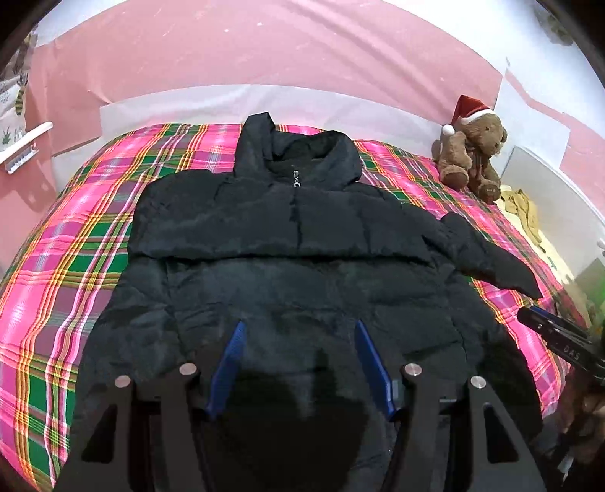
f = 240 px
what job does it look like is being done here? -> it looks like someone is getting ready to fold a jacket that's laid out flat.
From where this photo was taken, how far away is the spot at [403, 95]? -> 724 mm
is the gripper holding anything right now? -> no, the jaws look open and empty, just hovering over the dark fabric.
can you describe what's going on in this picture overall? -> a black padded jacket is spread out on a bright pink, green and yellow plaid cloth, with gripper jaws with blue parts in the foreground. a brown teddy bear in a red and white santa hat sits at the back right, near a pink and white wall. part of another gripper-like device and what looks like a hand show at the right edge.
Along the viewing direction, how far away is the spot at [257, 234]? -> 263 mm
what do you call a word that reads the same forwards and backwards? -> a palindrome
